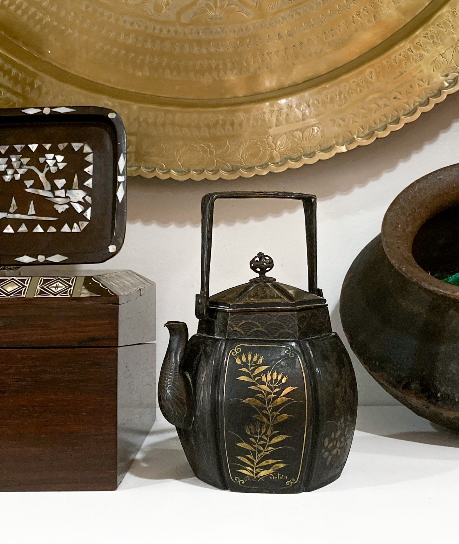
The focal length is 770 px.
How far from the camera would you say point (13, 120) is in cm? Digits only.

72.6

What is the direct line distance between the bronze teapot at pixel (260, 379) and the teapot lid at pixel (264, 292) in cm? Digits only.

7.1

How far does the teapot spout at pixel (175, 380) lie from the point of view of this shot in cm? Digits only.

59.8

What depth would a depth sensor at the camera report for the teapot lid at pixel (264, 292) in cm? Digits only.

60.8

